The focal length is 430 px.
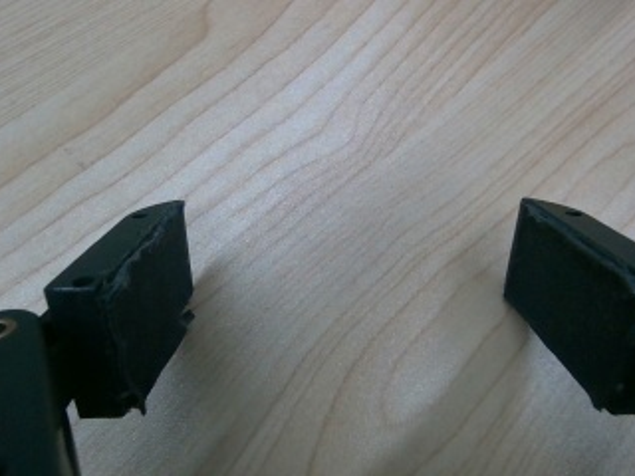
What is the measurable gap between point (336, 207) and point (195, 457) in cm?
6.5

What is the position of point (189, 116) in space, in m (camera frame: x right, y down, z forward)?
(-0.037, -0.036, 0.125)

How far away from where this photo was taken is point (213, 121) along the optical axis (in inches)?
4.89

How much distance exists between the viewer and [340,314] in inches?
3.93

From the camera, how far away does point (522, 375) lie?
0.093 meters

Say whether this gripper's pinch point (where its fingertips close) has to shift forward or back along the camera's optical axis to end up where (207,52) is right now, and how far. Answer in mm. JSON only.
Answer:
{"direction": "forward", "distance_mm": 25}

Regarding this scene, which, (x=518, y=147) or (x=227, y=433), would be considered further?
(x=518, y=147)

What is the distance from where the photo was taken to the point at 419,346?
9.6 centimetres

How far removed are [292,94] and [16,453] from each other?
0.109 meters

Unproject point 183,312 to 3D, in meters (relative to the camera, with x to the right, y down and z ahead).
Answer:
(-0.030, 0.017, 0.097)

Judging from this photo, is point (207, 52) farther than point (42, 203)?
Yes

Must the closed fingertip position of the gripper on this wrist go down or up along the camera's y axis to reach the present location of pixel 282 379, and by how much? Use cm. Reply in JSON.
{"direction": "down", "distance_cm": 2.9}

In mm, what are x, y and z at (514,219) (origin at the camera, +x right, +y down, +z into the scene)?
(51, -5, 110)

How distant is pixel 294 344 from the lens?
97 millimetres

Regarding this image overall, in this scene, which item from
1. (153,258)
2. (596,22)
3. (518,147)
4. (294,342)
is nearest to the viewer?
(153,258)

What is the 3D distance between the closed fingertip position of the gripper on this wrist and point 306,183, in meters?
0.022

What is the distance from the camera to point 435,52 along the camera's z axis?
13.5 centimetres

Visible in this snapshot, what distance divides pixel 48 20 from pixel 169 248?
115mm

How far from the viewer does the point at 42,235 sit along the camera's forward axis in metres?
0.109

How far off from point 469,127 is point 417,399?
2.99 inches

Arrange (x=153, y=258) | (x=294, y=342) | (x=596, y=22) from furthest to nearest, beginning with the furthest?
1. (x=596, y=22)
2. (x=294, y=342)
3. (x=153, y=258)

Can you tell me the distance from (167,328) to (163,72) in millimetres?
87

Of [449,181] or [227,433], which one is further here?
[449,181]

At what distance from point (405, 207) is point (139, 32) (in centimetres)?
10.4

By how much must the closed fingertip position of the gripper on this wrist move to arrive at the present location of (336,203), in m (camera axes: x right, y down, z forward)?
(-0.005, -0.011, 0.001)

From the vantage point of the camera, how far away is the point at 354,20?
14.1 cm

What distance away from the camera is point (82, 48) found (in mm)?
138
